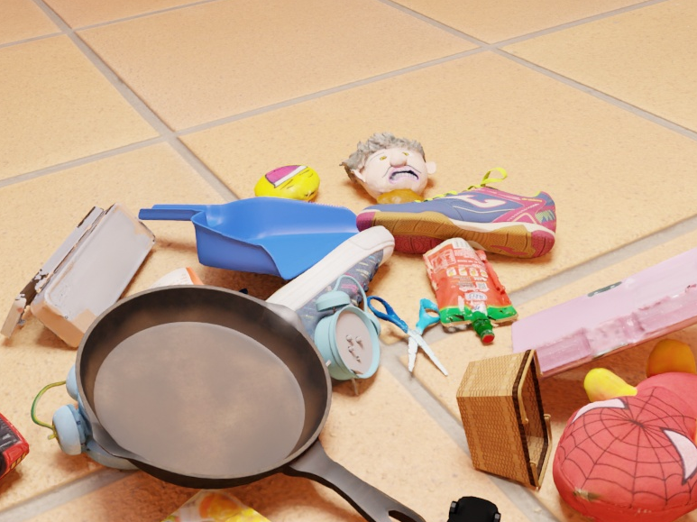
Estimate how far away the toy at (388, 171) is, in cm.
113.8
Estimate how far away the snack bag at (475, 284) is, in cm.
93.5
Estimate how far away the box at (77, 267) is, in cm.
98.9
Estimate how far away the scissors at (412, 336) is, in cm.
88.4
